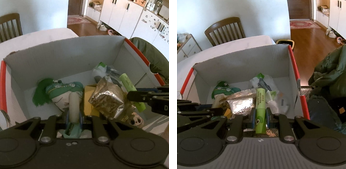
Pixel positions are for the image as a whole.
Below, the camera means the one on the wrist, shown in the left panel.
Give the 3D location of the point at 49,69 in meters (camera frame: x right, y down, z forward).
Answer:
(-0.075, -0.033, 0.198)

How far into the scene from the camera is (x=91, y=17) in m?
2.202

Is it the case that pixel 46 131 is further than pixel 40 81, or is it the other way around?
pixel 40 81

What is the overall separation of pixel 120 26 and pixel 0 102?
2139mm

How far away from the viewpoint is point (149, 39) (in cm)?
121.4

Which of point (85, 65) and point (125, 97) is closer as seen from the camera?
point (125, 97)

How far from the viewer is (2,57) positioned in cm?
24.9

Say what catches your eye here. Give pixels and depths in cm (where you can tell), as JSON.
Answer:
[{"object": "grey cardboard box", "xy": [63, 54], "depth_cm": 18.6}, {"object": "green-haired doll", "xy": [56, 91], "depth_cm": 17.7}, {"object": "green tube", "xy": [127, 82], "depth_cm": 17.5}, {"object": "cream cylinder", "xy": [73, 105], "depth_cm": 15.2}, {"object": "yellow box", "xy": [88, 96]}, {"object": "silver foil packet", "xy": [108, 99], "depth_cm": 15.0}]

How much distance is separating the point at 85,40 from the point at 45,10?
1.008 m

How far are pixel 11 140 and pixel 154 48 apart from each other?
635 mm

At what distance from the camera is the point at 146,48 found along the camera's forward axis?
44.6cm

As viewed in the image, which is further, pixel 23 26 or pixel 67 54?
pixel 23 26

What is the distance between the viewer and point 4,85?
10.0 centimetres

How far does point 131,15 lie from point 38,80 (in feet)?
6.269

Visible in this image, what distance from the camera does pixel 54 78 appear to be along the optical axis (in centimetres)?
22.8

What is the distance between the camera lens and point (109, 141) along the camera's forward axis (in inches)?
2.22

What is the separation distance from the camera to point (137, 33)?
1.386m

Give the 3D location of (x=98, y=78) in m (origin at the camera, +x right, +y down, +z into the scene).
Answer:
(0.032, -0.014, 0.215)
